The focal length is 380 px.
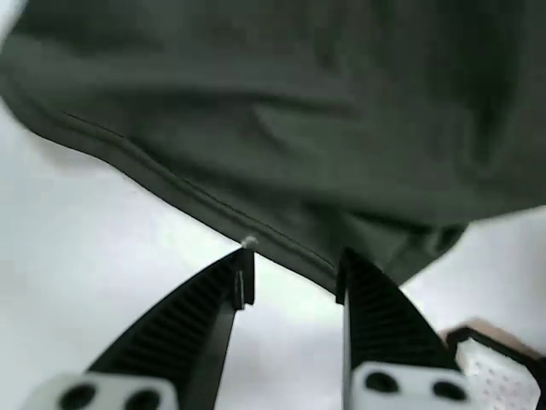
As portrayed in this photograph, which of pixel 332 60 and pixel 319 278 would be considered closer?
pixel 332 60

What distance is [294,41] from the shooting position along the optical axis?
0.191 m

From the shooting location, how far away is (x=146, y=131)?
0.208m

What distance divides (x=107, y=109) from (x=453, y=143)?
18.3 centimetres

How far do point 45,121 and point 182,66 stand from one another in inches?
3.16

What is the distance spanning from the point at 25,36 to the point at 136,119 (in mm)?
66

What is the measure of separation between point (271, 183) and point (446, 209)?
97 mm

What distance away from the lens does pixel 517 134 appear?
0.198 meters

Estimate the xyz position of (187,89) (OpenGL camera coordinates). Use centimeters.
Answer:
(-4.4, 6.0, -19.9)

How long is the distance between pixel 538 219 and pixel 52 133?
0.900ft

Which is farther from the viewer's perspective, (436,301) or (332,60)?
(436,301)

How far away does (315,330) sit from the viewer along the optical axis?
0.825 ft

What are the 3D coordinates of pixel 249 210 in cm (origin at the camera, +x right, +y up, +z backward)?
(-1.3, -0.3, -22.2)

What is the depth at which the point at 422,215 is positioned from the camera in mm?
215

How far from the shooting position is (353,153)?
0.209m

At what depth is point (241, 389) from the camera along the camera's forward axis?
0.271 m

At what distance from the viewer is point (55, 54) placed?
19.6 centimetres

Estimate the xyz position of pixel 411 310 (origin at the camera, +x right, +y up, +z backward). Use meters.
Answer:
(0.035, -0.027, -0.098)

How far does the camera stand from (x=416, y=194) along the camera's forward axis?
0.210 metres

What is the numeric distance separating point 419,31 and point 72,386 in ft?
0.651
